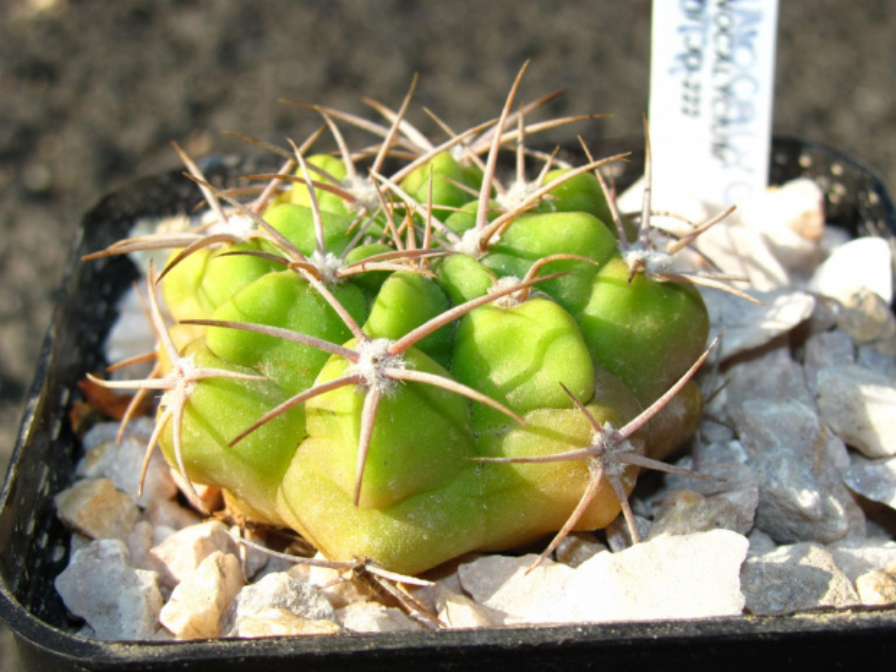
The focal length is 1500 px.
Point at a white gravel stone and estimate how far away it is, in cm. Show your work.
Position in the image: (617, 583)
Opposite edges: (467, 591), (739, 571)
Size in the image = √((739 − 467)² + (591 − 571)²) = 273 px
Physical size ≈ 2.2 cm
Distance from the camera = focal length × physical size / size in the image = 1500 × 2.2 / 273 = 12.1 cm
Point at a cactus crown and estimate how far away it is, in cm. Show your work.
Position in the image: (424, 341)
Opposite edges: (107, 385), (705, 337)
Size in the image = √((705 − 107)² + (385 − 337)²) = 600 px
Physical size ≈ 4.8 cm
Distance from the camera = focal length × physical size / size in the image = 1500 × 4.8 / 600 = 12.0 cm
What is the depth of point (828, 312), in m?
0.154
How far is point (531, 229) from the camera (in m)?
0.125
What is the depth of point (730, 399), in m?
0.149
